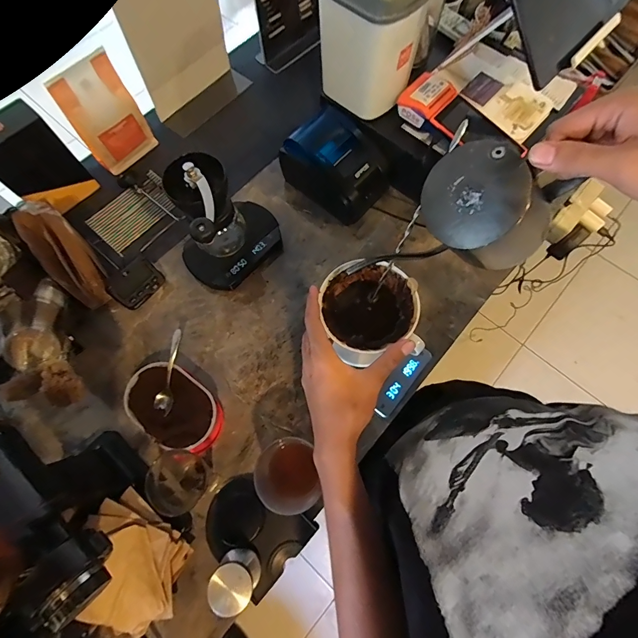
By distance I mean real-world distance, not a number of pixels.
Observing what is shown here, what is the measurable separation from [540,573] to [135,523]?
47.2cm

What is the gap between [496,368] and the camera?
1573 mm

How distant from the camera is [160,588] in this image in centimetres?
46.3

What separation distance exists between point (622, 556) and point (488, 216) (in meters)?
0.23

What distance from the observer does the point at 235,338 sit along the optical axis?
61.7 cm

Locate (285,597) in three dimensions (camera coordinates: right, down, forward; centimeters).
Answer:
(-12.4, 102.0, 131.1)

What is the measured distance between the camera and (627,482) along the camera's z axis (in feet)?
0.66

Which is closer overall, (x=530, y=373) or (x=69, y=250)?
(x=69, y=250)

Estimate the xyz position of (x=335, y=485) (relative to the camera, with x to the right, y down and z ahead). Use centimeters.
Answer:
(1.6, 16.3, 35.2)

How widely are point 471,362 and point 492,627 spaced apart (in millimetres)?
1532

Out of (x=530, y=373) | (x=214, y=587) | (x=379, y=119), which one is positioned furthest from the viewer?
(x=530, y=373)

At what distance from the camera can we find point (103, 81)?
0.62 meters

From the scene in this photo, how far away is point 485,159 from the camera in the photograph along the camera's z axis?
0.959 ft

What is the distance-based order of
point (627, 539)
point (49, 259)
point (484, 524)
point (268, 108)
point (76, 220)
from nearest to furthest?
1. point (627, 539)
2. point (484, 524)
3. point (49, 259)
4. point (76, 220)
5. point (268, 108)

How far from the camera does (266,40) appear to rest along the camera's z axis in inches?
30.82

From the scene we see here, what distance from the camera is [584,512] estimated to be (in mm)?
203

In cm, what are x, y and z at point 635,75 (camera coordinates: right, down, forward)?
(69.5, -53.6, 78.8)

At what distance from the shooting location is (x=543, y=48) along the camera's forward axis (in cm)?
44.5

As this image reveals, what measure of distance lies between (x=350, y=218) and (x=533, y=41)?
0.34m

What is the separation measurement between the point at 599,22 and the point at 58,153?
2.792ft

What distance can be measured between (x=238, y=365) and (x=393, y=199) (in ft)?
1.40

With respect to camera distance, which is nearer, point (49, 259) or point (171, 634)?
point (171, 634)

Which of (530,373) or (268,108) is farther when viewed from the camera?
(530,373)
